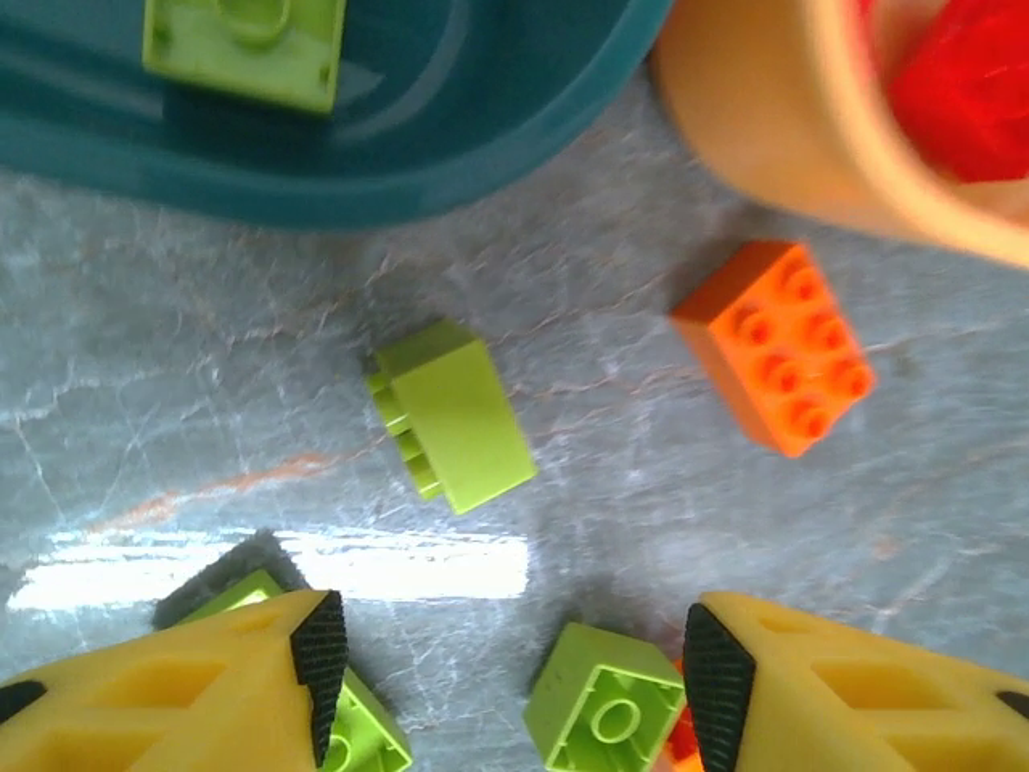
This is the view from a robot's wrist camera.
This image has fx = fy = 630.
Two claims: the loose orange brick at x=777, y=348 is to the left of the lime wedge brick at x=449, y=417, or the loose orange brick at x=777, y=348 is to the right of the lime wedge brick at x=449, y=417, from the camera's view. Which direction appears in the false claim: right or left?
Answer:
Left
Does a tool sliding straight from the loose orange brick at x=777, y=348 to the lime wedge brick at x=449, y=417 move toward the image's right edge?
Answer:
No
